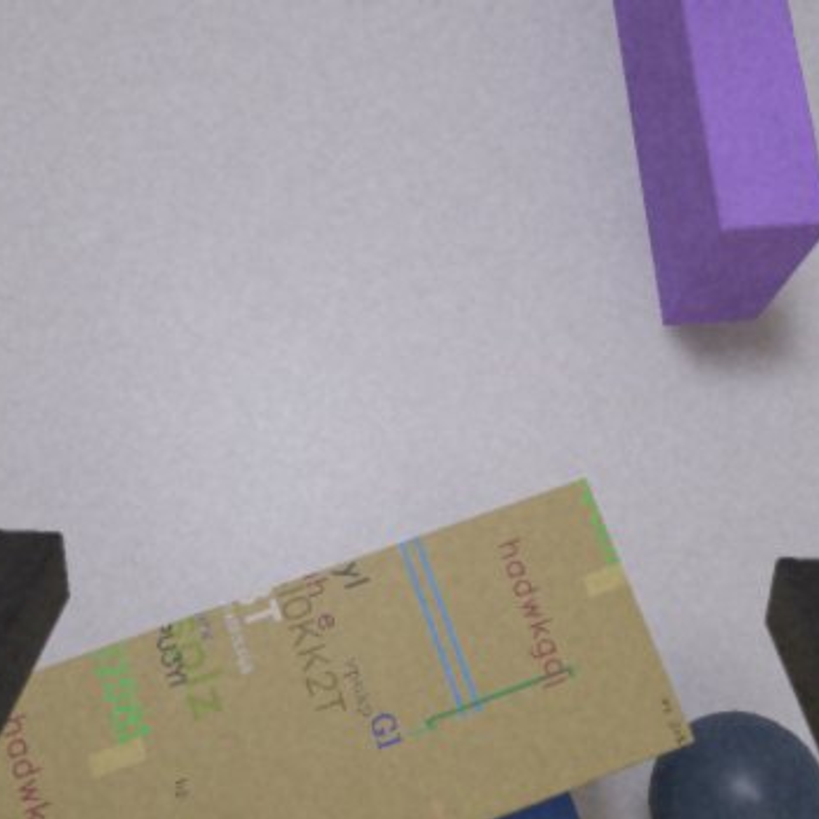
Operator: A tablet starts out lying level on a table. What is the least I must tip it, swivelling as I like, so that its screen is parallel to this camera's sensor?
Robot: 18 degrees.
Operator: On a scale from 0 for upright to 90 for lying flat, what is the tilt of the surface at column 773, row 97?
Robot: 90 degrees.
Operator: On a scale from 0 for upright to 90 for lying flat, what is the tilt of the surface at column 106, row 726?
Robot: 90 degrees.
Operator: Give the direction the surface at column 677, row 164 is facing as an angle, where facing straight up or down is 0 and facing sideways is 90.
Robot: 90 degrees.
